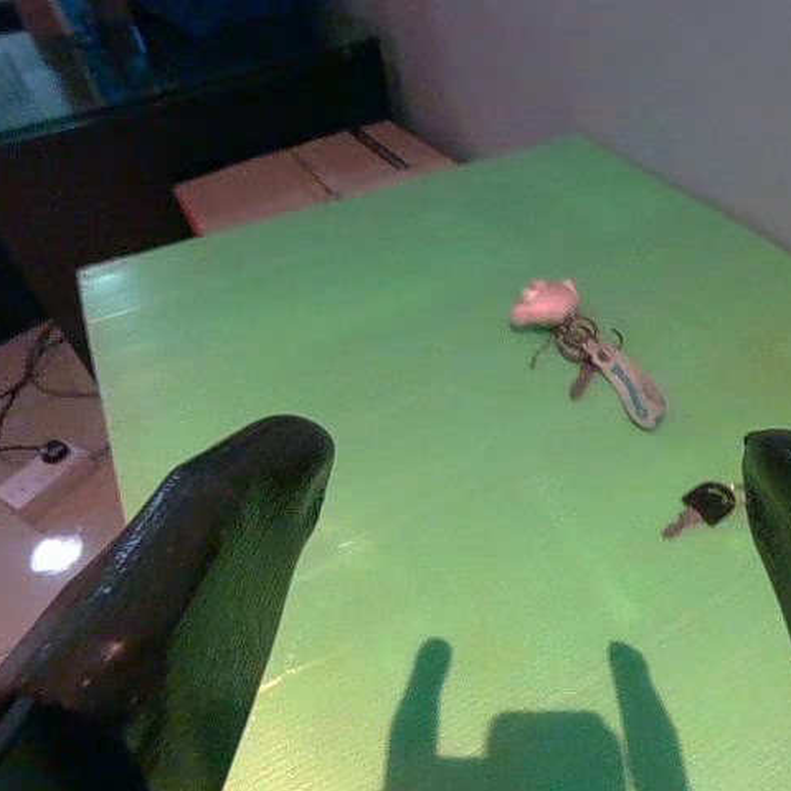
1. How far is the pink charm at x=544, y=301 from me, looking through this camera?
~41.4 cm
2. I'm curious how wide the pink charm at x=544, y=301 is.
~3.8 cm
